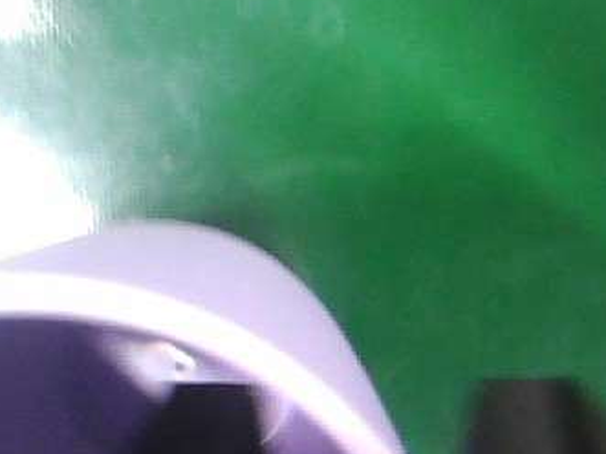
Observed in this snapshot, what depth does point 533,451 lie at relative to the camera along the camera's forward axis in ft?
0.351

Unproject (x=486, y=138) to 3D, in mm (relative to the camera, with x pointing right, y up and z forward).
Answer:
(35, 17, 172)

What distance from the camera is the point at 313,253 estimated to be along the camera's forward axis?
0.576ft

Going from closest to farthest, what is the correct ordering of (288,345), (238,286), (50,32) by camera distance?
(288,345) → (238,286) → (50,32)

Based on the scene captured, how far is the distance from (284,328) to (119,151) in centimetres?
7.6

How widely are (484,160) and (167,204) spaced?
0.061 meters

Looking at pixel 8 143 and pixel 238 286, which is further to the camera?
pixel 8 143

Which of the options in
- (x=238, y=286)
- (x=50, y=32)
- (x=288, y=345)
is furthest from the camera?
(x=50, y=32)

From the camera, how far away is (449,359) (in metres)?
0.179

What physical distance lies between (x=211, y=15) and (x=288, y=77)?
1.8cm

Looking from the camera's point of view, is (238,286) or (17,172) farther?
(17,172)

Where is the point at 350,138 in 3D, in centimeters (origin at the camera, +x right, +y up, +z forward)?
(0.9, 1.7, 17.2)

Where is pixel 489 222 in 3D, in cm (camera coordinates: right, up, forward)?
(3.6, 0.1, 17.4)

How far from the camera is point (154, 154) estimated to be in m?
0.172

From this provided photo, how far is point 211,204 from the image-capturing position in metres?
0.174

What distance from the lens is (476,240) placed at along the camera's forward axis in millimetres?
175

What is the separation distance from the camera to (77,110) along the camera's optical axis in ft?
0.560

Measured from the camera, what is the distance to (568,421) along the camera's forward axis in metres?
0.104

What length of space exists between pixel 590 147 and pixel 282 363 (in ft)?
0.349

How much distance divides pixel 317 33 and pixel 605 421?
0.306 feet

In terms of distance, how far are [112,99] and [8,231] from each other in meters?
0.032

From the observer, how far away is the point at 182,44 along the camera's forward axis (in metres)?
0.169
